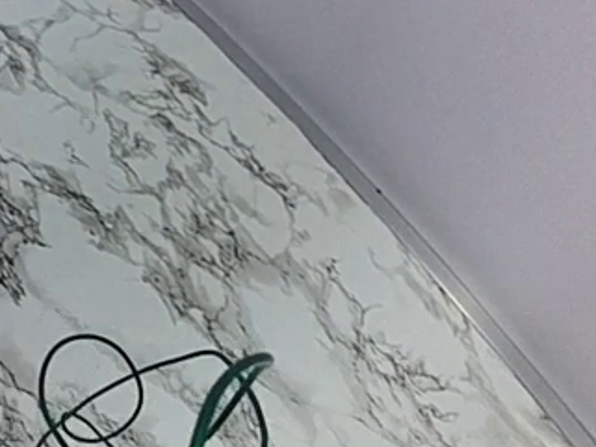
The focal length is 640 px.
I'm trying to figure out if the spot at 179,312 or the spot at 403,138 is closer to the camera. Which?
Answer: Of the two, the spot at 179,312 and the spot at 403,138, the one nearest the camera is the spot at 179,312.
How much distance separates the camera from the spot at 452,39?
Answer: From the viewpoint of this photo, the spot at 452,39 is 498mm away.
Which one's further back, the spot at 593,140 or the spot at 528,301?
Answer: Depth comparison of the spot at 593,140 and the spot at 528,301: the farther is the spot at 528,301.
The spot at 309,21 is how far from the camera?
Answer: The estimated depth of the spot at 309,21 from the camera is 608mm.
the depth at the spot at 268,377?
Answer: Relative to the camera, the spot at 268,377 sits at a depth of 478mm.
